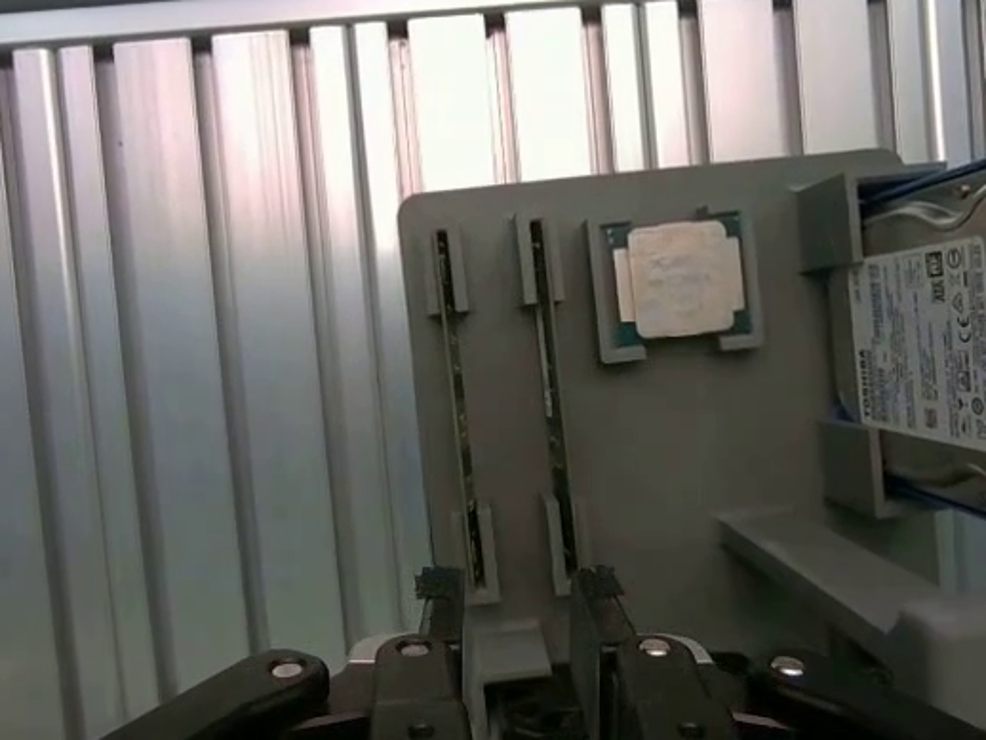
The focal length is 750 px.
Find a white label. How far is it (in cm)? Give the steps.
Pixel: (922, 303)
Edges: (916, 250), (930, 438)
Apparent size = √((930 - 916)² + (438 - 250)²) = 189 px
Actual size ≈ 6.0 cm
Depth = focal length · actual size / apparent size = 750 · 6.0 / 189 = 23.8 cm
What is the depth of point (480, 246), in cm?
29.9
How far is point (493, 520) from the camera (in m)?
0.300
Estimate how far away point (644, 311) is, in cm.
28.8
